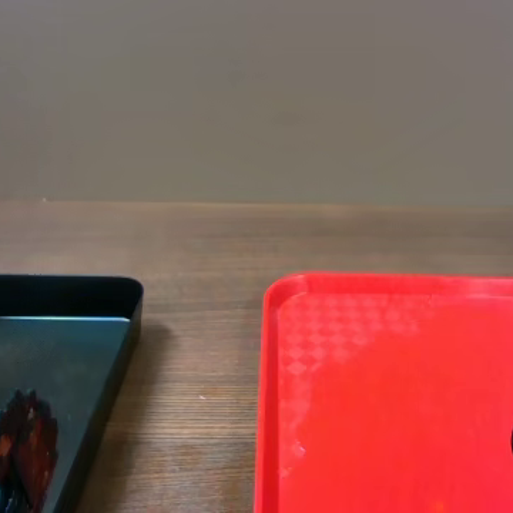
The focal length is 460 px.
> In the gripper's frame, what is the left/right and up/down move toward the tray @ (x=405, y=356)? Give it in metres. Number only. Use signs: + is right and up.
(0.095, -0.159)
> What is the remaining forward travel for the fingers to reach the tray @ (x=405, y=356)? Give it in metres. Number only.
0.224
